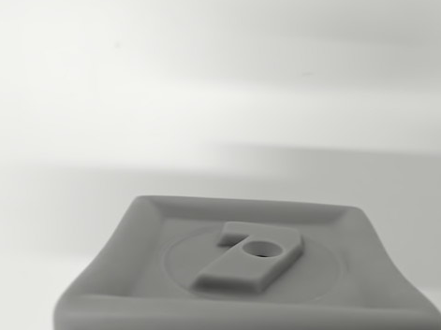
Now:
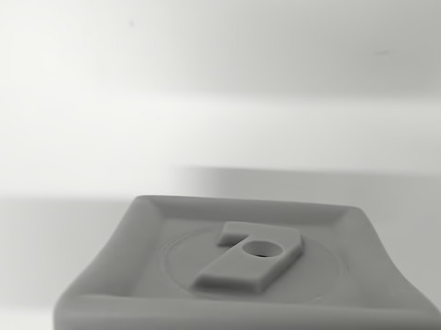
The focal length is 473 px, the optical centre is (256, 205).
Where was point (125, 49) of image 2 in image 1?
[113, 65]
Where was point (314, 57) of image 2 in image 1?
[255, 76]
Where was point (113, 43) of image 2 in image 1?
[104, 60]
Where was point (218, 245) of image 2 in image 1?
moved
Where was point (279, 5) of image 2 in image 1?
[229, 36]
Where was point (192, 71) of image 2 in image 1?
[163, 83]
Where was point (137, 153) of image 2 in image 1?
[120, 144]
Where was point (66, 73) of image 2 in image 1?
[68, 81]
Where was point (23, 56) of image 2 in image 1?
[36, 68]
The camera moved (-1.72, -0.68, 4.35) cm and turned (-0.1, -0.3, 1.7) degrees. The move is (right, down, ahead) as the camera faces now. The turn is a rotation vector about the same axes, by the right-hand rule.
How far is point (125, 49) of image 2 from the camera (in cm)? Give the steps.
In image 1: (113, 65)
Lens distortion: small
Corrected for the turn = (113, 65) rotated by (0.1, 0.3, -1.7) degrees = (112, 69)
Parallax in y = 69 - 49 = 20 px
Pixels from centre = 69 - 205 = -136 px
Depth = (focal length * move down - pixels from centre * move ahead) / parallax = (473 * (-0.68) - (-136) * 4.35) / 20 = (-321.64 - (-591.6)) / 20 = 269.96 / 20 = 13.5 cm
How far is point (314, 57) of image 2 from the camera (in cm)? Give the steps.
In image 1: (255, 76)
Lens distortion: small
Corrected for the turn = (255, 76) rotated by (0.1, 0.3, -1.7) degrees = (254, 75)
Parallax in x = 254 - 314 = -60 px
Pixels from centre = 254 - 256 = -2 px
Depth = (focal length * move right - pixels from centre * move ahead) / parallax = (473 * (-1.72) - (-2) * 4.35) / (-60) = (-813.56 - (-8.7)) / (-60) = -804.86 / (-60) = 13.4 cm
